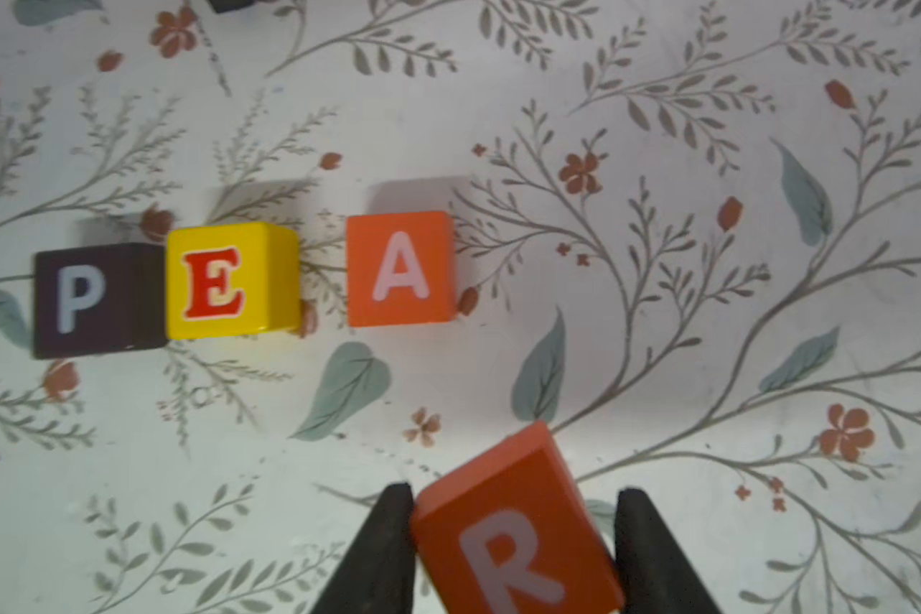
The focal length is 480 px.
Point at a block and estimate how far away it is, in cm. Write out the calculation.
Pixel: (510, 547)
Opposite edges: (438, 590), (588, 515)
Size in the image = √((588 - 438)² + (590 - 515)²) = 168 px
Physical size ≈ 3.1 cm
Distance = focal length × physical size / size in the image = 480 × 3.1 / 168 = 8.9 cm
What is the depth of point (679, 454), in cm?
14.4
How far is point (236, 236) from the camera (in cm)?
13.5
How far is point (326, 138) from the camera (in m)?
0.158
